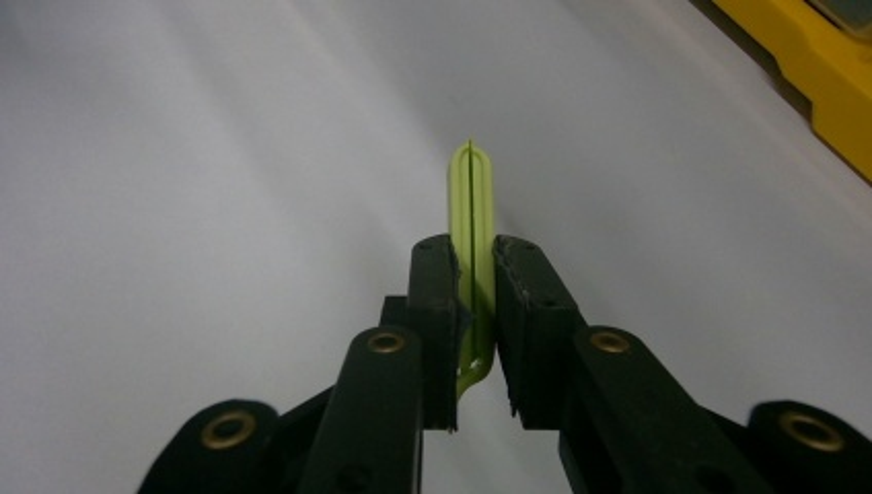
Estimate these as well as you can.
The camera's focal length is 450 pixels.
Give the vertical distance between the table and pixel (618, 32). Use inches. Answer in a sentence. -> Relative to the table, the height of pixel (618, 32) is 0.0 inches.
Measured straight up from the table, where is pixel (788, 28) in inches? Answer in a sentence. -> Measured up from the table, pixel (788, 28) is at 0.9 inches.
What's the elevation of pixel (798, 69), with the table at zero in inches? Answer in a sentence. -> Measured up from the table, pixel (798, 69) is at 0.6 inches.
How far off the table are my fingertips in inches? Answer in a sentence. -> To bring its tips level with the table, the hand must descend 1.7 inches.
